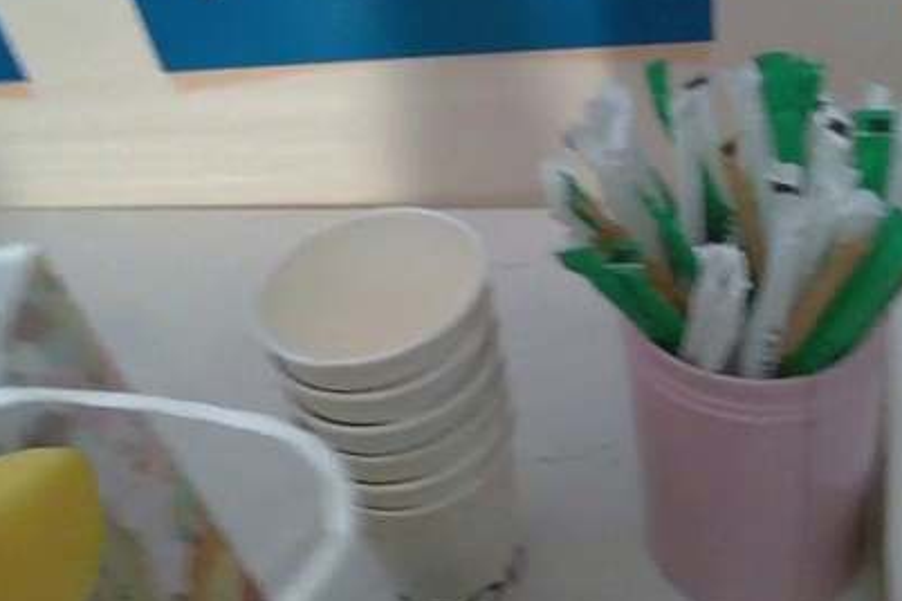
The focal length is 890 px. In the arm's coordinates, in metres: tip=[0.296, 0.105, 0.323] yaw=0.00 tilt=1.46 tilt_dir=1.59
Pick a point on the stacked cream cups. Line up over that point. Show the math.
Stacked cream cups: pixel (391, 386)
Going straight down, the gripper lands: below the image
Offset right in the image ≈ -0.070 m
Offset up in the image ≈ 0.154 m
Image right, in the arm's axes = (cos(yaw), sin(yaw)) = (cos(0.00), sin(0.00)) = (1.000, 0.000)
Image up, in the arm's axes = (-sin(yaw), cos(yaw)) = (0.000, 1.000)
Move = offset right · image right + offset up · image up = -0.070 · (1.000, 0.000) + 0.154 · (0.000, 1.000) = (-0.070, 0.154) m
Goal = tip + move = (0.296, 0.105) + (-0.070, 0.154) = (0.226, 0.259) m
Distance to move = √((-0.070)² + 0.154²) = 0.169 m
Lined up before the move (within 0.02 m)? 0.169 ≥ 0.02, so no
